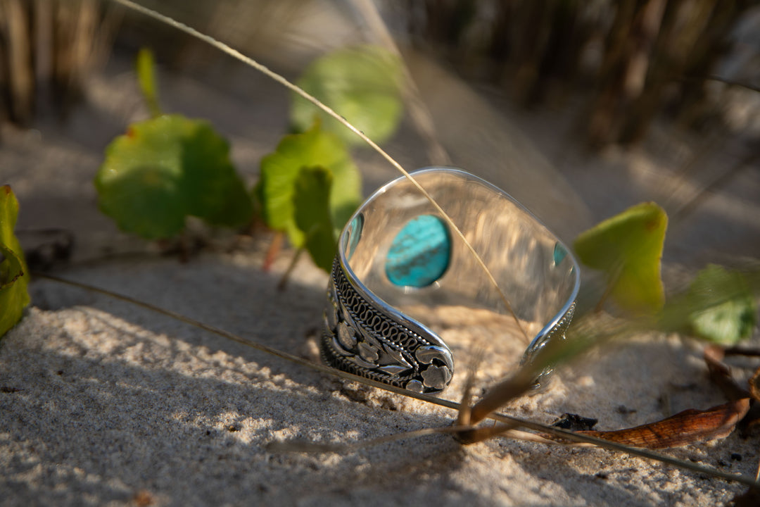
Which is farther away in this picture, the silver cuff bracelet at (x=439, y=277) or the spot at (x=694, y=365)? The silver cuff bracelet at (x=439, y=277).
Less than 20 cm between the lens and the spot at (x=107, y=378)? Yes.
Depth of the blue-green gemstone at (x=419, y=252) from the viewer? 21.2 cm.
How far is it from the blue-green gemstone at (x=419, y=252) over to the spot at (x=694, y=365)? 7.7 cm.
